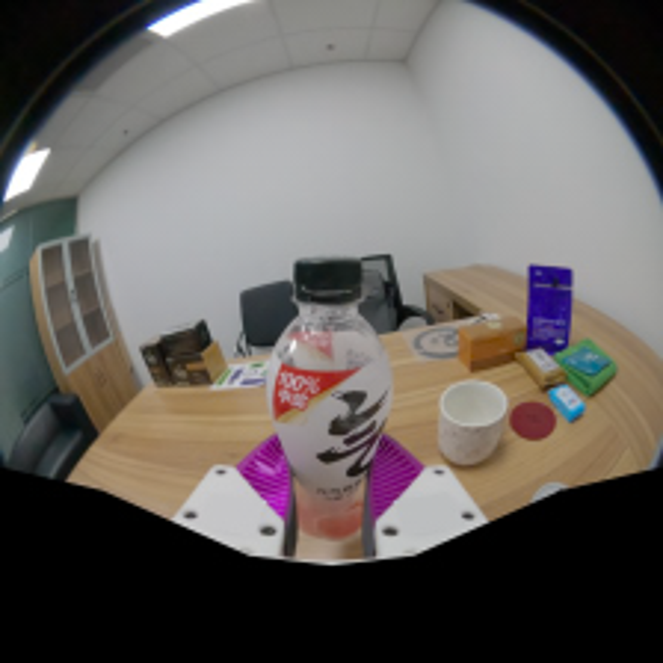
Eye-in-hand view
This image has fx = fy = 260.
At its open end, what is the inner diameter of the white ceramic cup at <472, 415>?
84 mm
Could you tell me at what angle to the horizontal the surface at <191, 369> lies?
87°
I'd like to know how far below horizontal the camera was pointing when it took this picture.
21°
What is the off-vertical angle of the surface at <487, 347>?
3°
